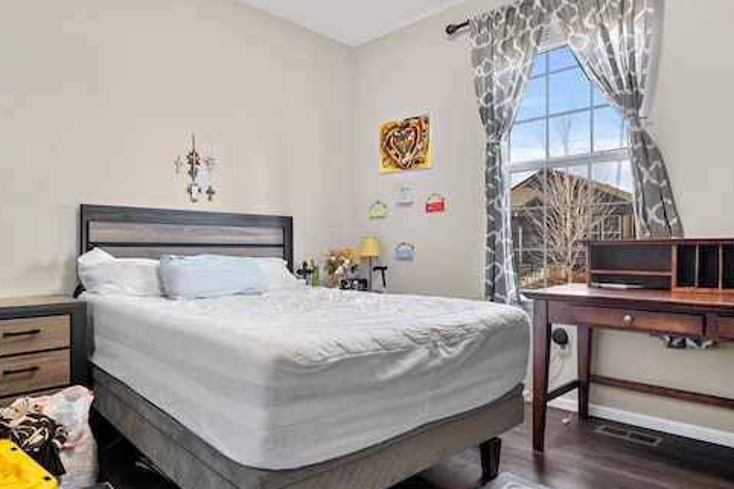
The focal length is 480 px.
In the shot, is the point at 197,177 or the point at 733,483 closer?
the point at 733,483

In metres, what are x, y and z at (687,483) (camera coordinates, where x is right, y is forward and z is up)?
(1.41, 2.14, -1.05)

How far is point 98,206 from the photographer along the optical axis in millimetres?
2916

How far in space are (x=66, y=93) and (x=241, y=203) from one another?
135 cm

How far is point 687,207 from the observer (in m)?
2.69

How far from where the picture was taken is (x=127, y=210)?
3047 millimetres

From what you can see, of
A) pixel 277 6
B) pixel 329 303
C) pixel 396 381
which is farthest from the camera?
pixel 277 6

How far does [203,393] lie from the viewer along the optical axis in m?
1.48

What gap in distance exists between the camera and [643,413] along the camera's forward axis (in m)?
2.85

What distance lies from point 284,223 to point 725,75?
301 centimetres

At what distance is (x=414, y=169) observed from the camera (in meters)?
4.04

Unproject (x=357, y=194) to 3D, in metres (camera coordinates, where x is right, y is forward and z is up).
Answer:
(-0.10, 4.53, 0.47)

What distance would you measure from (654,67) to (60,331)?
11.5 feet

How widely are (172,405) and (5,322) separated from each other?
110cm

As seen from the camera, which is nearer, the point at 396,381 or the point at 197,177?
the point at 396,381

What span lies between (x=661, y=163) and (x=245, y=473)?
2.67 m

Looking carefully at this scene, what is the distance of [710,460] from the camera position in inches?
94.0

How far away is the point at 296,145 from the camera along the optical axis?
4133mm

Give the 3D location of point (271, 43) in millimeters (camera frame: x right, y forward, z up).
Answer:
(-791, 3943, 1659)

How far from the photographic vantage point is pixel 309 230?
13.8 ft

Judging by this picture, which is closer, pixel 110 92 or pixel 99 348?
pixel 99 348

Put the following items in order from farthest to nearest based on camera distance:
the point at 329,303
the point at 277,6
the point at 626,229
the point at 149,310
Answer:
the point at 277,6
the point at 626,229
the point at 329,303
the point at 149,310

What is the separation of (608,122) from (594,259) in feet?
2.91
